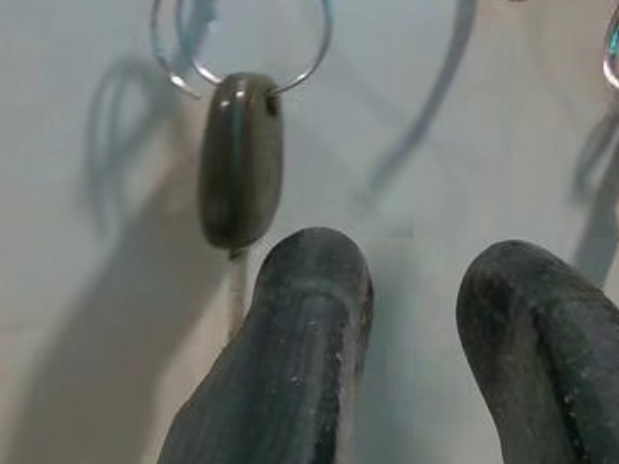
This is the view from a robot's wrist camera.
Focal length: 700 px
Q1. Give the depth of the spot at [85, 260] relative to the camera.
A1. It's 14.9 cm away.

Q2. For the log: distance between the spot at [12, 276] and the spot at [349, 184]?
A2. ~7.5 cm

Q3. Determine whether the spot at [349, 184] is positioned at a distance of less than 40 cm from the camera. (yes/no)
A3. yes

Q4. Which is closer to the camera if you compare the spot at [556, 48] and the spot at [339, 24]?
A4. The spot at [339, 24], I think.

